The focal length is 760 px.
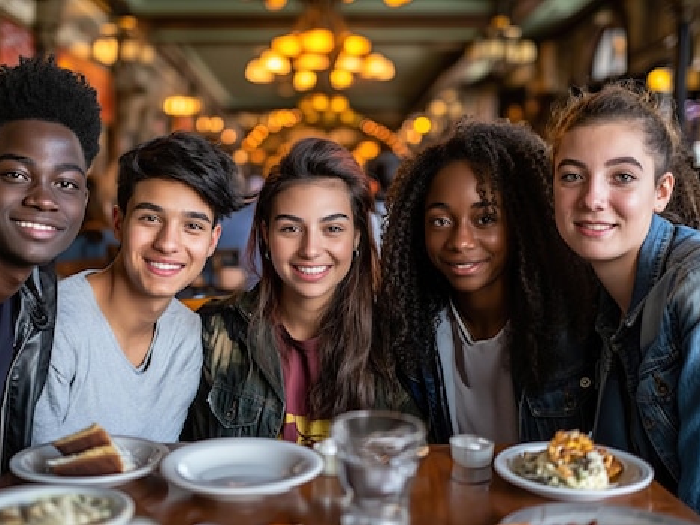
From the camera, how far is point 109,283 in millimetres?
2257

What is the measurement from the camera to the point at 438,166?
8.20ft

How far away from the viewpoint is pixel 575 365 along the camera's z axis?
225cm

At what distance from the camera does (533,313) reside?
91.7 inches

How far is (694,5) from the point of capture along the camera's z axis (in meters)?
7.93

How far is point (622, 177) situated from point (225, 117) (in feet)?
73.8

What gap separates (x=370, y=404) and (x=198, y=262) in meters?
0.66

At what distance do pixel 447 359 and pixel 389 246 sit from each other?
1.39 ft

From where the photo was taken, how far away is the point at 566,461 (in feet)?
4.98

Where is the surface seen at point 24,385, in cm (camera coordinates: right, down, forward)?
(-83, 31, 192)

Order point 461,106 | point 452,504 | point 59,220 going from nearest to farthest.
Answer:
1. point 452,504
2. point 59,220
3. point 461,106

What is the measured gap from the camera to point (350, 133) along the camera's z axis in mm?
30355

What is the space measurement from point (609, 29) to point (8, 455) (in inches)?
444

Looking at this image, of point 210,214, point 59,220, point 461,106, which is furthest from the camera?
point 461,106

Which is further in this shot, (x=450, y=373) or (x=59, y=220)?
(x=450, y=373)

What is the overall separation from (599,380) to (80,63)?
8947 millimetres

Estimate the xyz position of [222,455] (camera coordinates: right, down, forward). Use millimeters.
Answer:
(-269, 406, 1596)

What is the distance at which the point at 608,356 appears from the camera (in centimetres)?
206

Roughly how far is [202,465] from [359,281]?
1.05 meters

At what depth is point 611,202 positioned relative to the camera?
196cm

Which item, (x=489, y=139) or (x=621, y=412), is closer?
(x=621, y=412)

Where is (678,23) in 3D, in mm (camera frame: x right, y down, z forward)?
(3254, -2375, 7712)

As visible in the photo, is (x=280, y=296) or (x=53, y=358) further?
(x=280, y=296)
